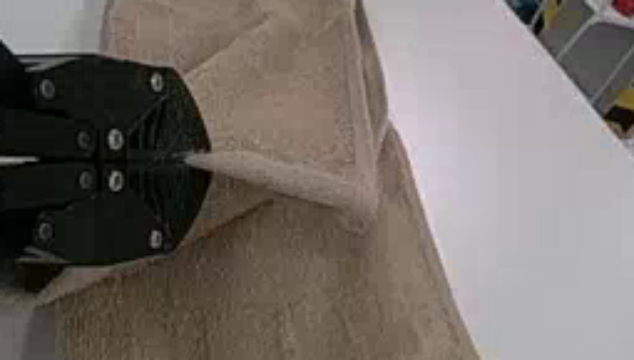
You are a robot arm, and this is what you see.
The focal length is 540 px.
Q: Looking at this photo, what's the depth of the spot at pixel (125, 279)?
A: About 23.7 centimetres
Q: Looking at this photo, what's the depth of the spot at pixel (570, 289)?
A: About 31.3 centimetres
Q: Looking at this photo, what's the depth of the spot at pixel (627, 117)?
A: About 207.2 centimetres
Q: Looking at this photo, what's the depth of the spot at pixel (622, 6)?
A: About 183.6 centimetres
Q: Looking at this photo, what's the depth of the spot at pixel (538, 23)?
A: About 245.3 centimetres
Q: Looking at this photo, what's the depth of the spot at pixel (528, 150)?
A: About 39.9 centimetres
